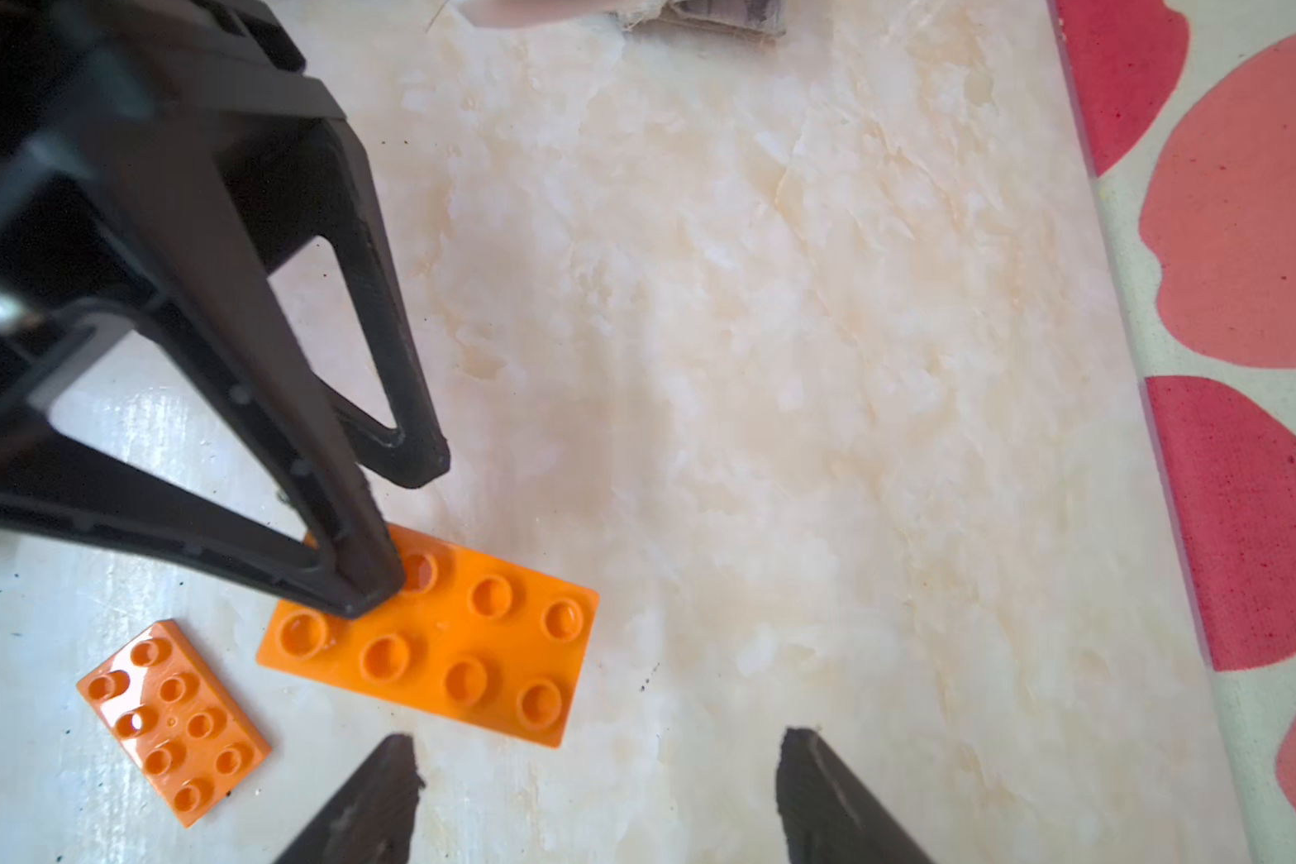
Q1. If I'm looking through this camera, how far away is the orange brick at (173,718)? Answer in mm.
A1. 208

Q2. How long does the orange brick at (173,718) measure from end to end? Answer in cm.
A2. 6.4

